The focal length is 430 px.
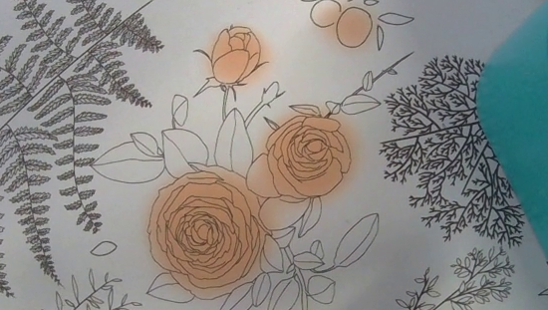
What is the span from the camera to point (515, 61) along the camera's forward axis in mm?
91

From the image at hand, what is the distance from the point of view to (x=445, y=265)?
0.410 ft

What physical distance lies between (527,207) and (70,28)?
0.157 meters

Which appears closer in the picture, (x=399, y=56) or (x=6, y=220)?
(x=399, y=56)

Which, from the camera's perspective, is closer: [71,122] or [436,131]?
[436,131]

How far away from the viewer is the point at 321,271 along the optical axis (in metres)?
0.133

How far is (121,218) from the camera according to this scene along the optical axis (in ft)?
0.486

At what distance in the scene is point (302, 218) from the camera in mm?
135

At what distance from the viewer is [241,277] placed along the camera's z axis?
13.8 centimetres

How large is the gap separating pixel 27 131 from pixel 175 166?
0.178ft

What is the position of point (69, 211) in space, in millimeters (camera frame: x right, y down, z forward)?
(-68, 19, 152)

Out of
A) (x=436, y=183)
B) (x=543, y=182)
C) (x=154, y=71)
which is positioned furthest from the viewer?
(x=154, y=71)

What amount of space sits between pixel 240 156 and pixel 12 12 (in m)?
0.095

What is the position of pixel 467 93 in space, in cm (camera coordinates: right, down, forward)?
(5.9, -1.9, 12.7)

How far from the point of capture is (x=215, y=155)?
0.143m

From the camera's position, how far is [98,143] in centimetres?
15.2

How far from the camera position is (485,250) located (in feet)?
0.402

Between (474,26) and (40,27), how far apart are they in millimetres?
143

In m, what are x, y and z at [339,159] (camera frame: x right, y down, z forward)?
(0.021, 0.002, 0.134)

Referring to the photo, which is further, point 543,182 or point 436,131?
point 436,131

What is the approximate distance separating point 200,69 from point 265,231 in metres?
0.057

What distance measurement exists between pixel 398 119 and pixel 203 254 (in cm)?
7.5

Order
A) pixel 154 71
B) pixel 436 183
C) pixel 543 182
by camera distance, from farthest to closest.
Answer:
pixel 154 71, pixel 436 183, pixel 543 182
